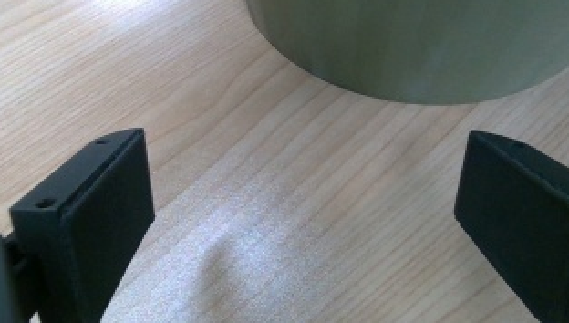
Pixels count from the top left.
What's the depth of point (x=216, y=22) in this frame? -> 177mm
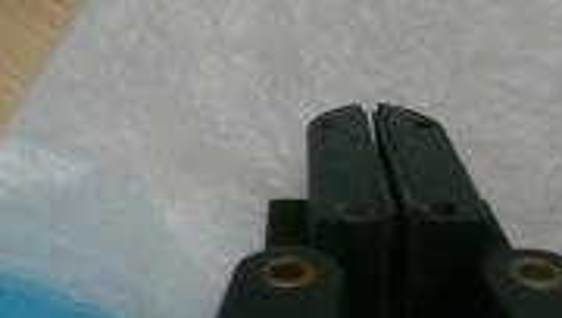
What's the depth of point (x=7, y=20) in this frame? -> 141mm
